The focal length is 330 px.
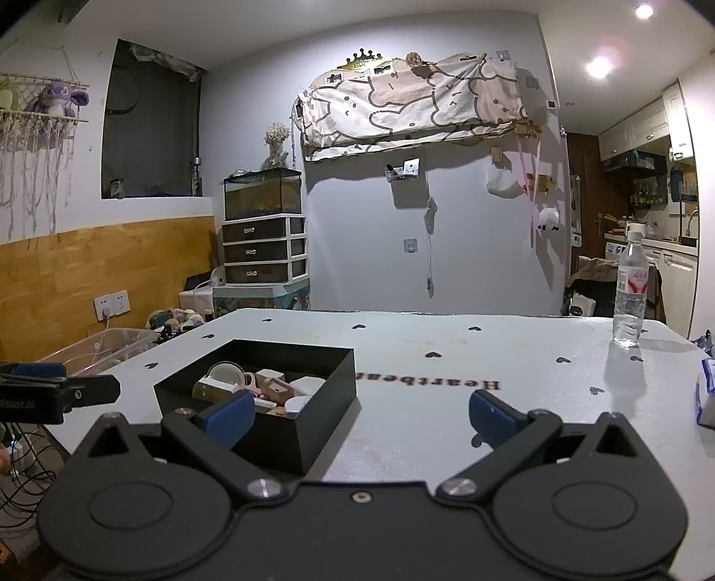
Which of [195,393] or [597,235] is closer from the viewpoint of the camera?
[195,393]

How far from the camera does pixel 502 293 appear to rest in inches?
49.98

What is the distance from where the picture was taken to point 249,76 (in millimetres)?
1326

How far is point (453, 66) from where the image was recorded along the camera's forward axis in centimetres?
106.3

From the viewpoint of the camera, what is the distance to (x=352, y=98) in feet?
3.992

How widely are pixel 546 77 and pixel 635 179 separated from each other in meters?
2.416

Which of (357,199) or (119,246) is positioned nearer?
(119,246)

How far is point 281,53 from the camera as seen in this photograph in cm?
125.6

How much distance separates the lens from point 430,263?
133.7 cm

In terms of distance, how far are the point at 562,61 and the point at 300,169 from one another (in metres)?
1.703

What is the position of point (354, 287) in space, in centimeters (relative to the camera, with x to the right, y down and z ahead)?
(-4.5, -10.0, 145.7)

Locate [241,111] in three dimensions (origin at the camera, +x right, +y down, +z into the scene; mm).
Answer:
(-627, -1006, 1383)

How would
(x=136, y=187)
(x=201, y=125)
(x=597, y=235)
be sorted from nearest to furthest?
(x=136, y=187)
(x=201, y=125)
(x=597, y=235)

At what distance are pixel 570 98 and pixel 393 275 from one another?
2.084 m

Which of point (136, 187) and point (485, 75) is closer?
point (485, 75)

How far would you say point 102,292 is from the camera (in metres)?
0.962

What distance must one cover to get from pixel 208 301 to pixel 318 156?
78.3cm

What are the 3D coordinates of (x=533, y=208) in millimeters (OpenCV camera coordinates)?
(661, -395, 1139)

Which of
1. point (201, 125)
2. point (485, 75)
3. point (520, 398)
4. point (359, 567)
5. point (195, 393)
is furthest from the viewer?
point (201, 125)

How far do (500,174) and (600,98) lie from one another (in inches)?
66.12

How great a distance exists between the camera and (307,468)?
29.2 cm

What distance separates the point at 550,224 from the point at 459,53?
2.662 feet

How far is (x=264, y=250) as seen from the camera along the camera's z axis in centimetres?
129.2
